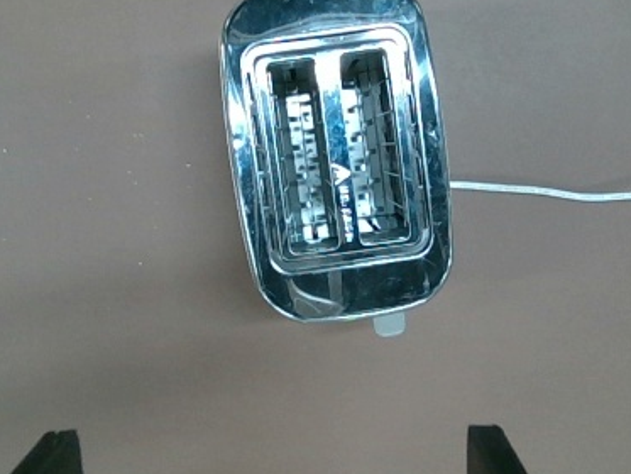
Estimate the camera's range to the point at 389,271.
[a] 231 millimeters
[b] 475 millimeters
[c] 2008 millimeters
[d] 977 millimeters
[b]
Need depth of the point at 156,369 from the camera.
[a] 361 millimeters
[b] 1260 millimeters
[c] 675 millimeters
[c]
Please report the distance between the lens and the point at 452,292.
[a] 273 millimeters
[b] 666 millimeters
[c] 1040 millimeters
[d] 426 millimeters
[b]
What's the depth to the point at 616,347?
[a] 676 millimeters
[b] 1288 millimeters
[a]
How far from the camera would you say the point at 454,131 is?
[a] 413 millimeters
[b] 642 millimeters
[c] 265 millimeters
[b]
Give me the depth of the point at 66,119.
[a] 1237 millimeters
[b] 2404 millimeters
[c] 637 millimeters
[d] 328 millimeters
[c]
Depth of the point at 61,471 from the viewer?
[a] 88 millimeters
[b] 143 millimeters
[b]
